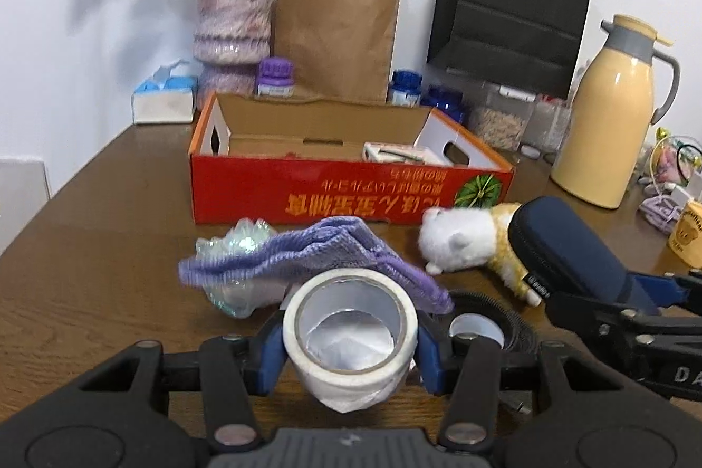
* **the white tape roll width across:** 4.5 cm
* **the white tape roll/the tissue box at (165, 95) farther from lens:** The tissue box
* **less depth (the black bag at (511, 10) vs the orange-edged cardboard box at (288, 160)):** The orange-edged cardboard box
